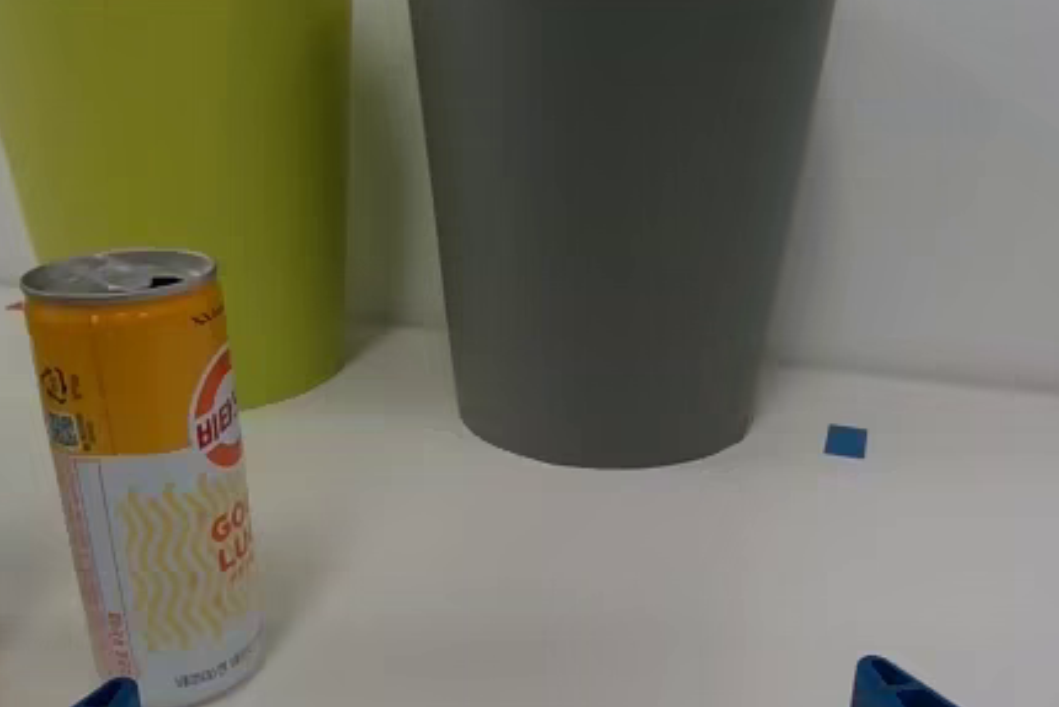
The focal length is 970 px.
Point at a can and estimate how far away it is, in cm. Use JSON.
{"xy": [148, 476], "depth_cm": 26.6}
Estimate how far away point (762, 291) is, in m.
0.450
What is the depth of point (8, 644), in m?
0.333
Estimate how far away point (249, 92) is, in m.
0.456
